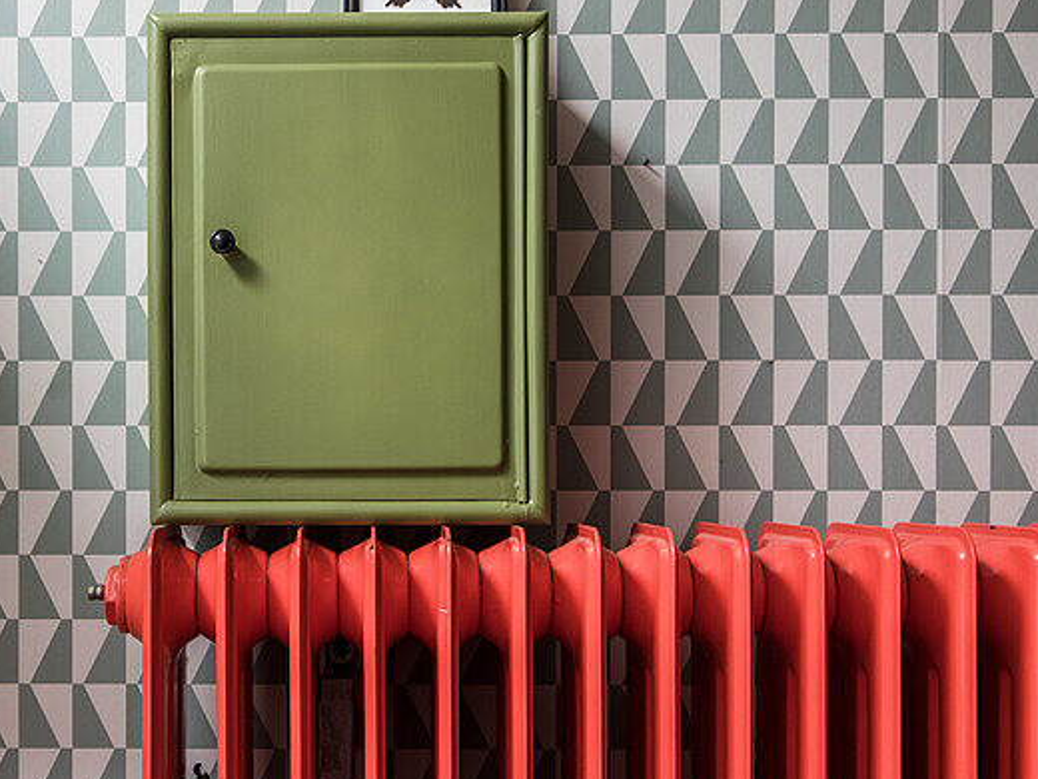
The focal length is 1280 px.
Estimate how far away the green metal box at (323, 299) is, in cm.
90.7
